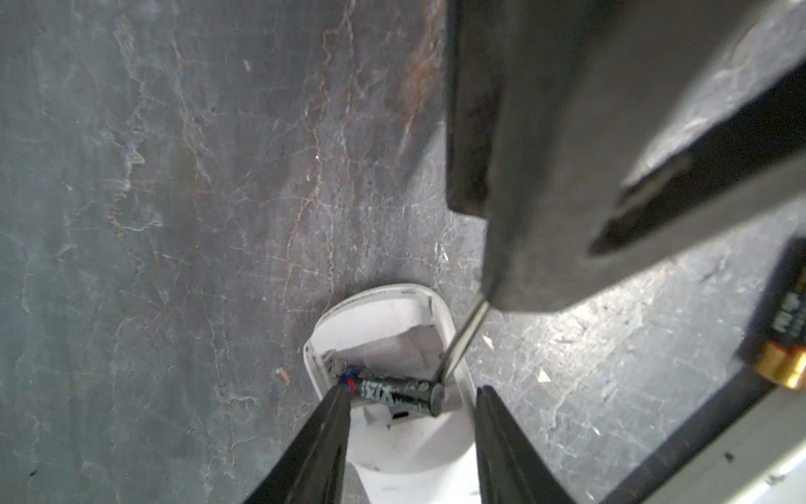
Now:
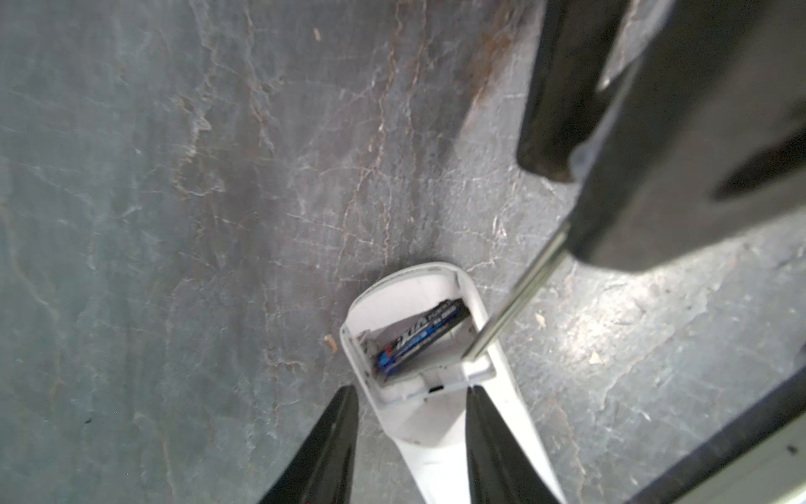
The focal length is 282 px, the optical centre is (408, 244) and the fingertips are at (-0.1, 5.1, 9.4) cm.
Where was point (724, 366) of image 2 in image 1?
[663, 378]
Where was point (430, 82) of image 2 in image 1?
[362, 111]
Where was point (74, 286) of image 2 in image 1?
[9, 331]
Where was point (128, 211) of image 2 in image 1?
[62, 250]
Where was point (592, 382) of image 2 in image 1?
[542, 401]
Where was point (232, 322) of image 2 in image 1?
[180, 360]
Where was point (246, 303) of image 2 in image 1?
[193, 340]
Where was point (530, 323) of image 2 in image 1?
[478, 345]
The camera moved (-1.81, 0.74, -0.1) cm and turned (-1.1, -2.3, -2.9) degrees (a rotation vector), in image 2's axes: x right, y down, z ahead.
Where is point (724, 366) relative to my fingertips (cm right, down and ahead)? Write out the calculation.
In image 1: (663, 378)
Lens distortion: small
Without the rotation = (663, 378) rotated by (1.1, 2.3, 2.9) degrees = (674, 390)
Shift in x = 674 - 724 = -50 px
Pixels from centre = 674 - 408 = 266 px
Depth = (focal length * move right - pixels from centre * move ahead) / shift = (282 * (-1.81) - 266 * (-0.1)) / (-50) = (-510.42 - (-26.6)) / (-50) = -483.82 / (-50) = 9.7 cm
Right of the camera: about 10.9 cm
Down from the camera: about 4.0 cm
From the fingertips = (right, down, depth) - fingertips = (10.9, 4.0, 9.7) - (-0.1, 5.1, 9.4) = (11.0, -1.1, 0.3) cm
Between the fingers? no
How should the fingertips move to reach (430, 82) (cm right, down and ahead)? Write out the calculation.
In image 1: (362, 111)
Lens distortion: small
Without the rotation = (362, 111) rotated by (1.1, 2.3, 2.9) degrees = (380, 103)
Shift in x = 380 - 430 = -50 px
Pixels from centre = 380 - 408 = -28 px
Depth = (focal length * move right - pixels from centre * move ahead) / shift = (282 * (-1.81) - (-28) * (-0.1)) / (-50) = (-510.42 - 2.8) / (-50) = -513.22 / (-50) = 10.3 cm
Right of the camera: about 0.8 cm
Down from the camera: about -5.5 cm
From the fingertips = (right, down, depth) - fingertips = (0.8, -5.5, 10.3) - (-0.1, 5.1, 9.4) = (0.9, -10.6, 0.9) cm
Between the fingers? no
